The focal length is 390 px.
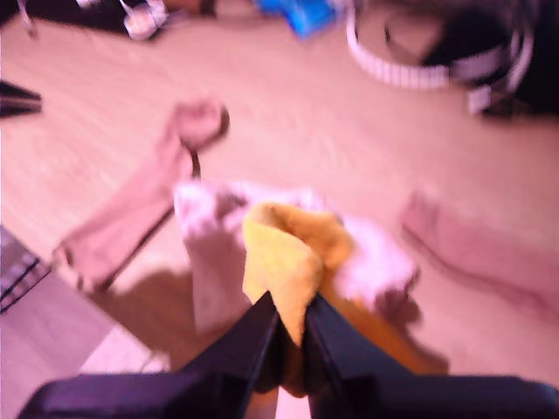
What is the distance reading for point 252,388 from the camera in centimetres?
7.8

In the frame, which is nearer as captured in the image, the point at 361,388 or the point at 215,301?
the point at 361,388

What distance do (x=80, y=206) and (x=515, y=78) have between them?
0.516m

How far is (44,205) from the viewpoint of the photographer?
457 millimetres

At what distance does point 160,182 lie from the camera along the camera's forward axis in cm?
43.8

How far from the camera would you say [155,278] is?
396mm

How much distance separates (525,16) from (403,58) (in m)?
0.150

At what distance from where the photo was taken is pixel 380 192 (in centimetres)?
41.5

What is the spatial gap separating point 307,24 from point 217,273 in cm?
37.4

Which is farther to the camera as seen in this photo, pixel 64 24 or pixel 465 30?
pixel 64 24

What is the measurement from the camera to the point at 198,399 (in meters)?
0.053

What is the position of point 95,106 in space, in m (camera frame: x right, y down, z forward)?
(-0.253, -0.140, 0.530)

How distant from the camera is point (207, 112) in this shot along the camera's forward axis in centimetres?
48.3

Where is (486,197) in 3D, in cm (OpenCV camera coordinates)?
(20.1, -1.4, 39.7)

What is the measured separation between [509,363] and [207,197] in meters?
0.290

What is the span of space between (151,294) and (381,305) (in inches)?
8.61

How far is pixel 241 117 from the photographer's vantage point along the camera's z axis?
19.39 inches

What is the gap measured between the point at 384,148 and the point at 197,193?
213mm

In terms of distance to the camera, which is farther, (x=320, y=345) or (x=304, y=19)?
(x=304, y=19)

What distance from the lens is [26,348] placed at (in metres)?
1.153

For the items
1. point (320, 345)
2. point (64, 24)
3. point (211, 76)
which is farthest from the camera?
point (64, 24)

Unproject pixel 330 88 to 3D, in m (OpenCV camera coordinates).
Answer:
(0.057, -0.156, 0.501)

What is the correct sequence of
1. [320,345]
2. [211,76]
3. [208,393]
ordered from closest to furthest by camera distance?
[208,393] < [320,345] < [211,76]
